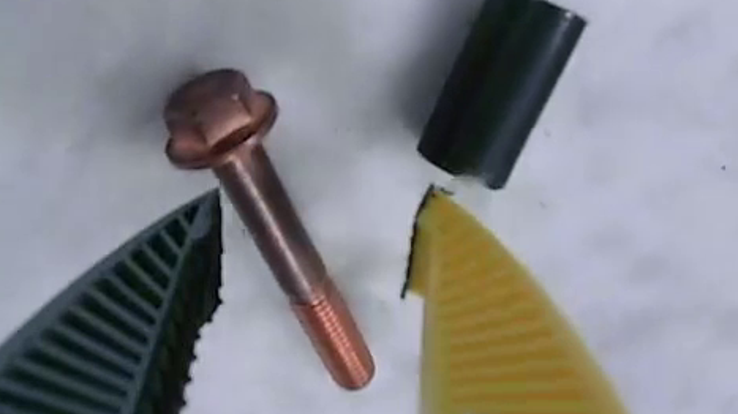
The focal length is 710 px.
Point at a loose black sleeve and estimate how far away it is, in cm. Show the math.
Location: (501, 86)
Endpoints: (452, 63), (542, 108)
Size in pixels = √((542 − 452)² + (108 − 63)²) = 101 px
Actual size ≈ 1.9 cm
Distance = focal length × actual size ÷ size in pixels = 710 × 1.9 ÷ 101 = 13.4 cm
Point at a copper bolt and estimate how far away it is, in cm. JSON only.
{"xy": [267, 226], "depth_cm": 13.4}
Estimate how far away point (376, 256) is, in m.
0.154
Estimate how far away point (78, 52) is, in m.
0.129
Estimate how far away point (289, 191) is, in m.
0.146
